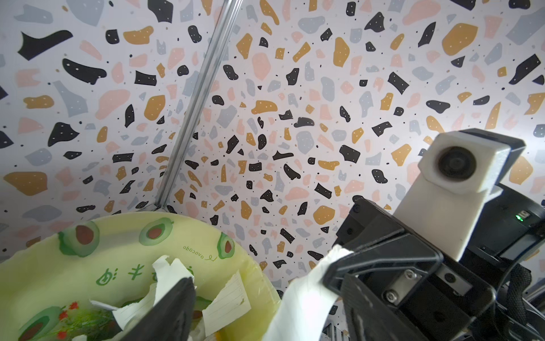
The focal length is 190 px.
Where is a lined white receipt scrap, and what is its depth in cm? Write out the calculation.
Position in the image: (230, 306)
Edges: (215, 298), (238, 317)
Span in the image = √((238 - 215)² + (317 - 298)²) = 30 px
True span ≈ 4.1 cm
Distance from the camera = focal length · true span / span in the image = 190 · 4.1 / 30 = 26.0 cm
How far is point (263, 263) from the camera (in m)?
0.66
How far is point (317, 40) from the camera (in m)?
0.47
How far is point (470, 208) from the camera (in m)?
0.12
